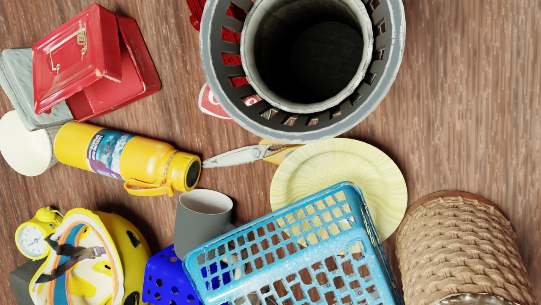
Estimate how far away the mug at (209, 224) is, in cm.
60.7
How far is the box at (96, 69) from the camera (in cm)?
60.1
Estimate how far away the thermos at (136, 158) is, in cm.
62.6
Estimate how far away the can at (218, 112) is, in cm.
55.9
